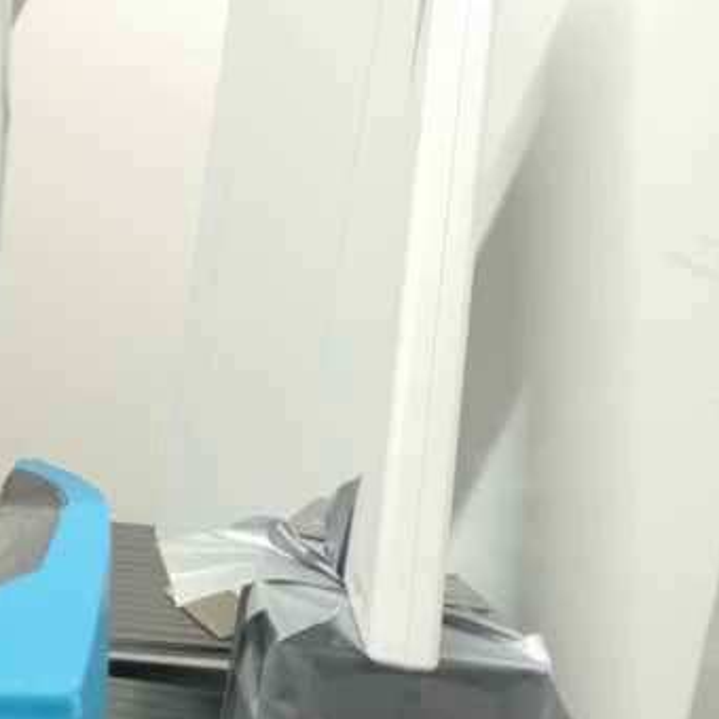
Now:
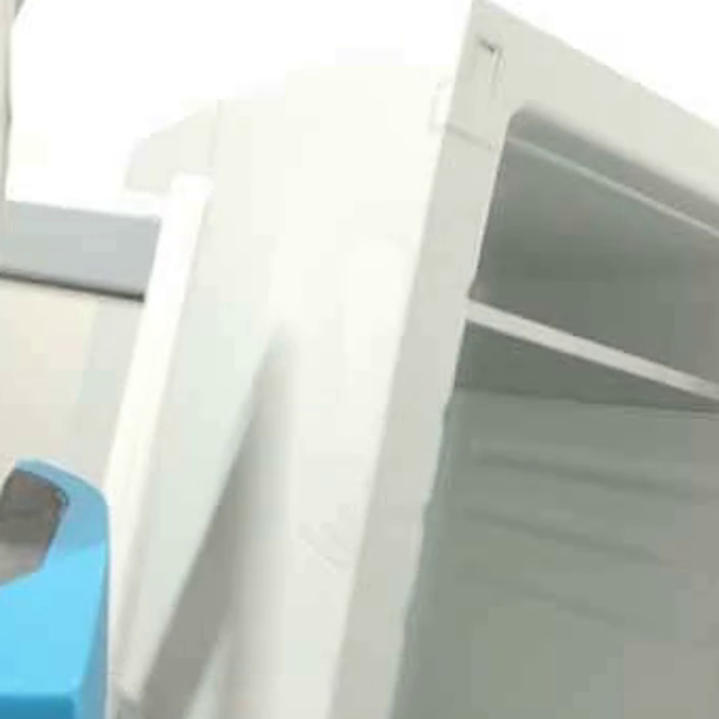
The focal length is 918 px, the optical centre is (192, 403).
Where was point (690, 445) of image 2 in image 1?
out of view
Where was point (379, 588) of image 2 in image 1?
out of view
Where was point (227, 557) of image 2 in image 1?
[512, 318]
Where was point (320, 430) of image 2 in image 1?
[696, 116]
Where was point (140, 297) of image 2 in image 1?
out of view
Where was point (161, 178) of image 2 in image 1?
out of view
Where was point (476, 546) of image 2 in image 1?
hidden
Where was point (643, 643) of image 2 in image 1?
out of view
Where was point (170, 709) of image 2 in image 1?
hidden
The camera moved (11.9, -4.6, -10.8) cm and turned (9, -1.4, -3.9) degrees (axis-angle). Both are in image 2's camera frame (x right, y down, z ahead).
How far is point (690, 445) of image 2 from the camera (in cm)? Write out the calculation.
Same point in image 1: out of view, so can't triangulate
Depth ≈ 58.4 cm
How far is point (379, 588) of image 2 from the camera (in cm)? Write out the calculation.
Same point in image 1: out of view, so can't triangulate
Depth ≈ 39.1 cm
